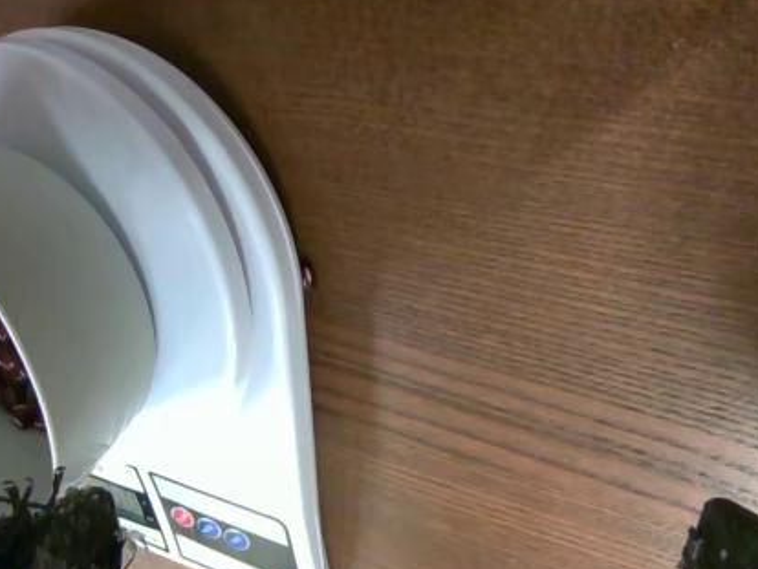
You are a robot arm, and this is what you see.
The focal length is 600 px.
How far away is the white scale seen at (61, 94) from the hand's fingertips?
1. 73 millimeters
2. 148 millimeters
2.
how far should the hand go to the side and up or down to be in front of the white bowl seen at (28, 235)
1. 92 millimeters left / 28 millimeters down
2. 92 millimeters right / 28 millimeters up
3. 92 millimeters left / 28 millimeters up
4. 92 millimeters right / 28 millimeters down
3.
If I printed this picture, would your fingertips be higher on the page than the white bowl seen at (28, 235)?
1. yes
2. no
2.
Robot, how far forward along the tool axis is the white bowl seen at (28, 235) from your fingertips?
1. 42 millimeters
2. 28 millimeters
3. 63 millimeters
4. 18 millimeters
3.
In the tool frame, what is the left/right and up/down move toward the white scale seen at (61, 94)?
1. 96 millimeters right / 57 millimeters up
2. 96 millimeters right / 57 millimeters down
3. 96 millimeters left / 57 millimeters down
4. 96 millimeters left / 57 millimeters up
4.
